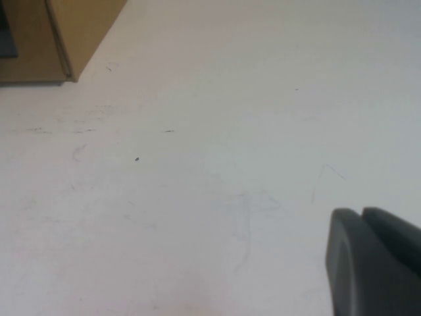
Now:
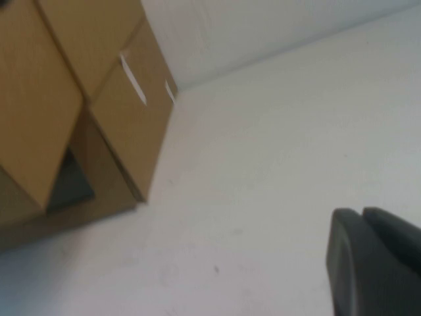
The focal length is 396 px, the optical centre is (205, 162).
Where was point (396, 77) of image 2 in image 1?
[364, 30]
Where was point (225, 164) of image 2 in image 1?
[173, 66]
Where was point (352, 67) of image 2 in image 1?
[324, 9]
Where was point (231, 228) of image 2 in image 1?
[164, 128]
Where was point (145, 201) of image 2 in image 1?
[74, 80]
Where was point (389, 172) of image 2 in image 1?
[332, 114]
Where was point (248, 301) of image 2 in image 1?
[164, 199]
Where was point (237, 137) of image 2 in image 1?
[191, 43]
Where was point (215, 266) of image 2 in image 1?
[137, 160]
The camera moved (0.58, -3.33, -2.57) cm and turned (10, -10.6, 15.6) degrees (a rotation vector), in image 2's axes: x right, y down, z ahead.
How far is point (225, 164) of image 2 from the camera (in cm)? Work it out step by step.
Match in image 1: (173, 66)
Lens distortion: small
Without the rotation = (173, 66) rotated by (-10, 10.6, -15.6) degrees = (231, 138)
Parallax in y = 138 - 164 = -26 px
Pixels from centre = 138 - 162 = -24 px
Depth = (focal length · move down - pixels from centre · move ahead) / parallax = (396 · (-3.33) - (-24) · (-2.57)) / (-26) = (-1318.68 - 61.68) / (-26) = -1380.36 / (-26) = 53.1 cm
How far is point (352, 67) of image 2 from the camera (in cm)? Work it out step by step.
Match in image 1: (324, 9)
Lens distortion: small
Without the rotation = (324, 9) rotated by (-10, 10.6, -15.6) degrees = (361, 41)
Parallax in y = 41 - 67 = -26 px
Pixels from centre = 41 - 162 = -121 px
Depth = (focal length · move down - pixels from centre · move ahead) / parallax = (396 · (-3.33) - (-121) · (-2.57)) / (-26) = (-1318.68 - 310.97) / (-26) = -1629.65 / (-26) = 62.7 cm
